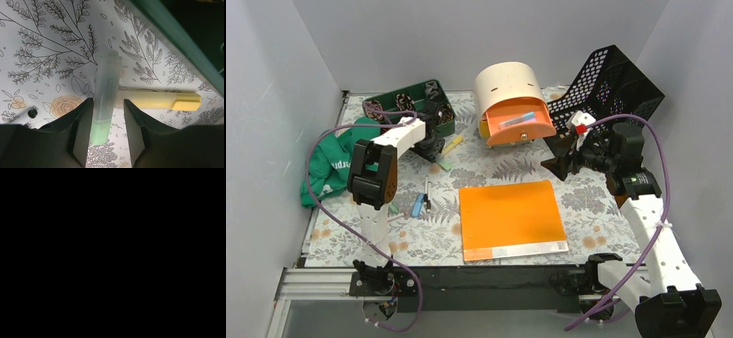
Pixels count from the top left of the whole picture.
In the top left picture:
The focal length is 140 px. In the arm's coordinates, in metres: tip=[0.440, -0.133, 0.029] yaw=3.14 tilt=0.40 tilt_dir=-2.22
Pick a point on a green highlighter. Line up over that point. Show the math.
Green highlighter: at (107, 101)
Where the gripper would land: (108, 101)
Error right in the image: about -0.001 m
Error up in the image: about 0.000 m
Image right, in the arm's axes = (cos(yaw), sin(yaw)) = (cos(3.14), sin(3.14)) = (-1.000, 0.002)
Image up, in the arm's axes = (-sin(yaw), cos(yaw)) = (-0.002, -1.000)
Move = error right * image right + error up * image up = -0.001 * (-1.000, 0.002) + 0.000 * (-0.002, -1.000) = (0.001, 0.000) m
Goal = tip + move = (0.440, -0.133) + (0.001, 0.000) = (0.441, -0.133) m
Length of the move = sqrt(0.001^2 + 0.000^2) = 0.001 m
Lined up already (within 0.02 m)? 0.001 < 0.02, so yes
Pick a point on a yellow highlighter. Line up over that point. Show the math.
Yellow highlighter: at (164, 100)
Where the gripper would land: (108, 101)
Error right in the image: about 0.070 m
Error up in the image: about -0.011 m
Image right, in the arm's axes = (cos(yaw), sin(yaw)) = (cos(3.14), sin(3.14)) = (-1.000, 0.002)
Image up, in the arm's axes = (-sin(yaw), cos(yaw)) = (-0.002, -1.000)
Move = error right * image right + error up * image up = 0.070 * (-1.000, 0.002) + (-0.011) * (-0.002, -1.000) = (-0.070, 0.011) m
Goal = tip + move = (0.440, -0.133) + (-0.070, 0.011) = (0.370, -0.122) m
Length of the move = sqrt((-0.070)^2 + 0.011^2) = 0.071 m
Lined up already (within 0.02 m)? 0.071 >= 0.02, so no
